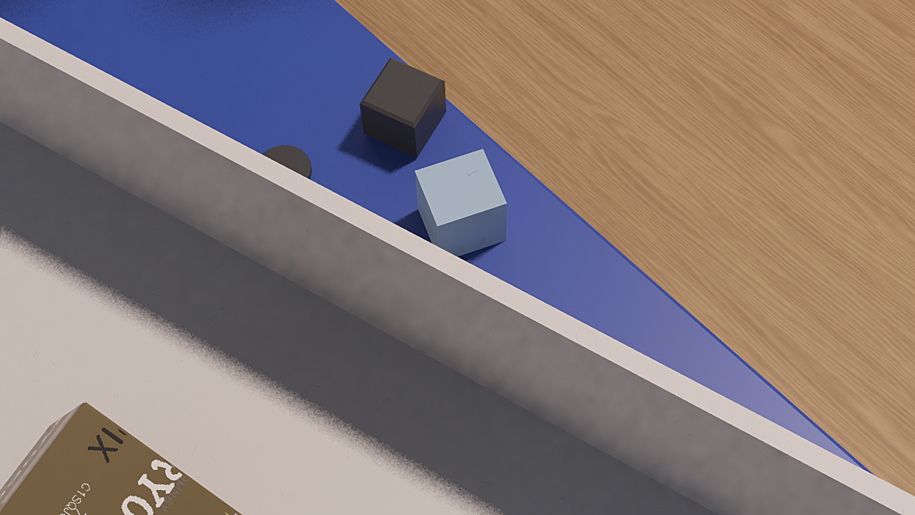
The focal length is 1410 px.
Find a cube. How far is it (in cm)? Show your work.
Location: (403, 106)
Edge pixels: (386, 143), (419, 70)
Size in the image = √((419 − 386)² + (143 − 70)²) = 80 px
Actual size ≈ 3.0 cm
Depth = focal length × actual size / size in the image = 1410 × 3.0 / 80 = 52.9 cm
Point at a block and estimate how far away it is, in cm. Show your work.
Location: (462, 204)
Edge pixels: (447, 160), (476, 249)
Size in the image = √((476 − 447)² + (249 − 160)²) = 94 px
Actual size ≈ 3.4 cm
Depth = focal length × actual size / size in the image = 1410 × 3.4 / 94 = 51.0 cm
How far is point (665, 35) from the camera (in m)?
1.692
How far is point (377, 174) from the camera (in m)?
0.521
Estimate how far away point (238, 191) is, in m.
0.453
